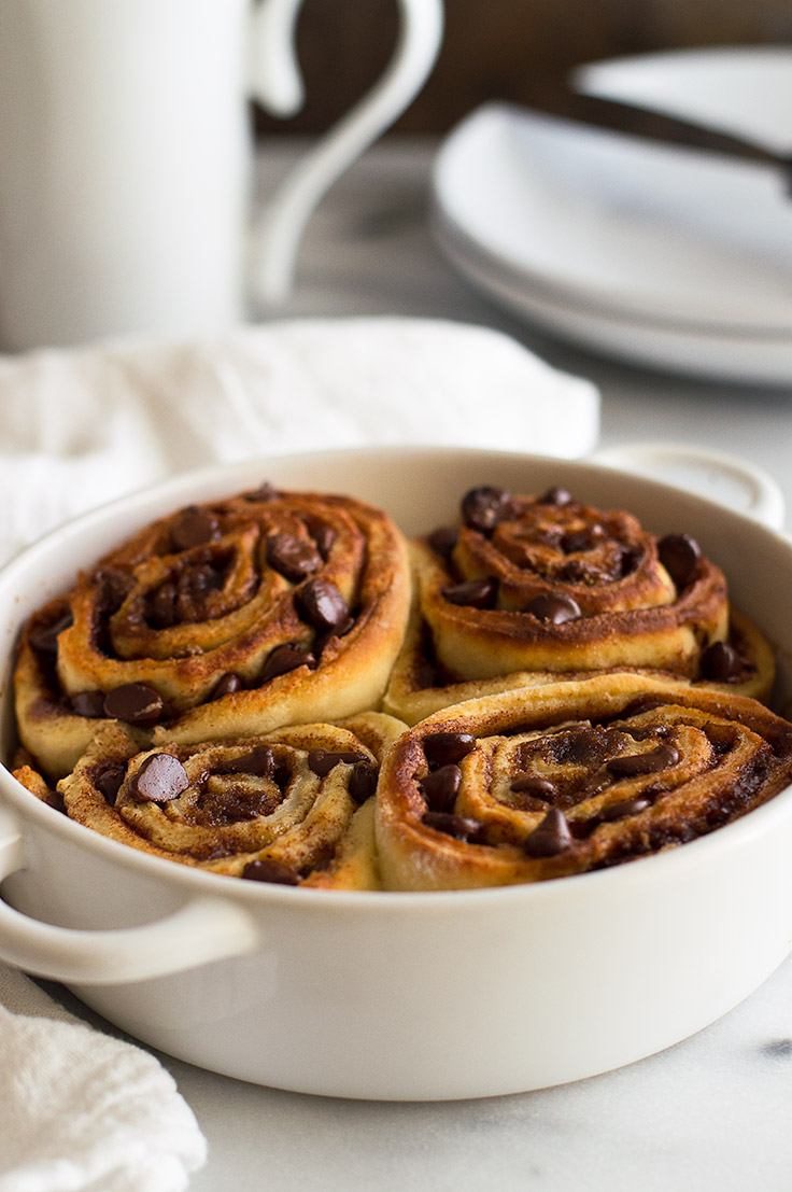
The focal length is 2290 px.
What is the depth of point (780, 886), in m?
0.454
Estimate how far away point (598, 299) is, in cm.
72.9
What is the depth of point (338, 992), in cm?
43.4
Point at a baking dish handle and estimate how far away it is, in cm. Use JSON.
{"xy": [703, 476], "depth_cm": 61.6}
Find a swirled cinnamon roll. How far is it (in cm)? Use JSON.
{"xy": [218, 625], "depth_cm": 52.5}
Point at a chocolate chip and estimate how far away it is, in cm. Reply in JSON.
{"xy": [644, 761], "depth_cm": 47.2}
